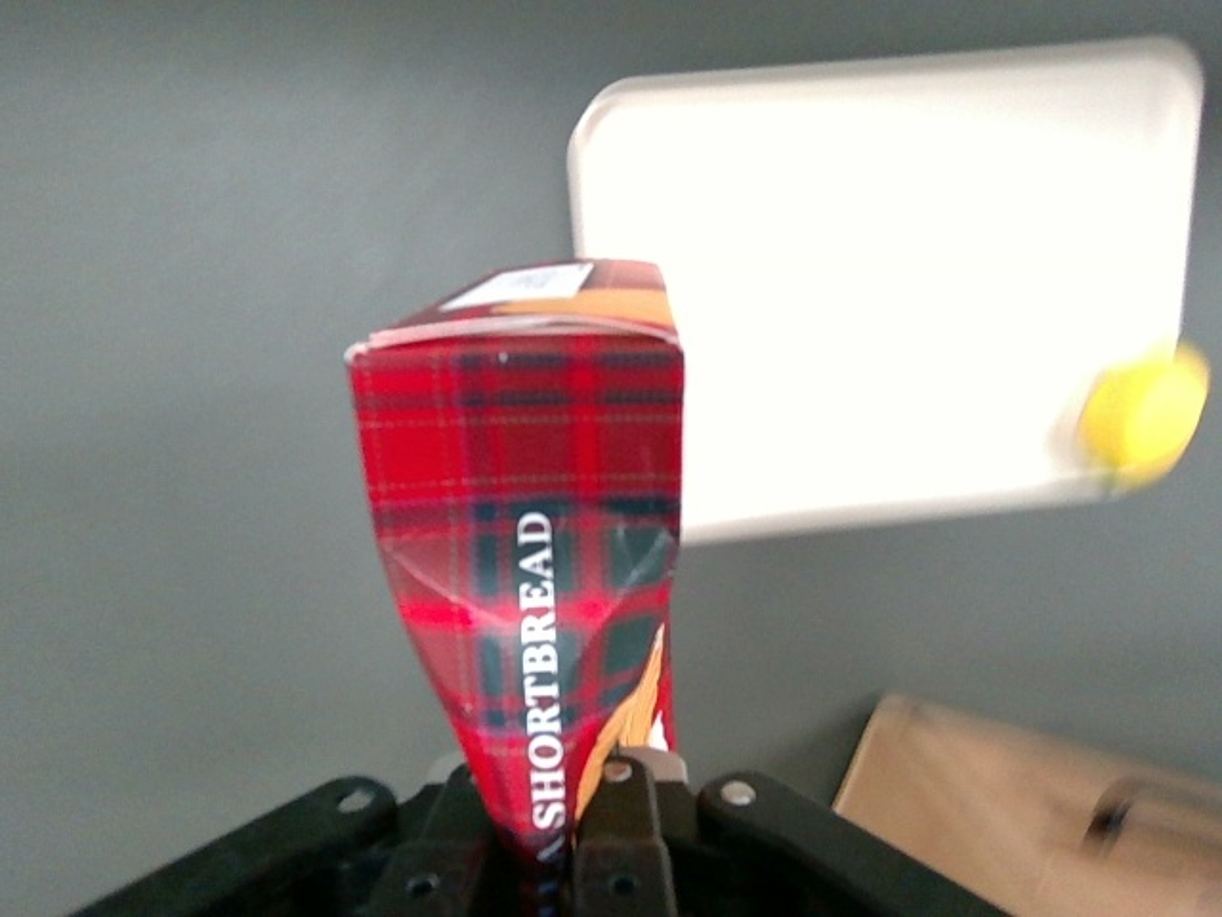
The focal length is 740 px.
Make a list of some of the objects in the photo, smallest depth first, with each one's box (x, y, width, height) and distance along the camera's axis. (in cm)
1. yellow lemon: [1079, 344, 130, 143]; 45.8 cm
2. white tray: [569, 38, 634, 503]; 46.2 cm

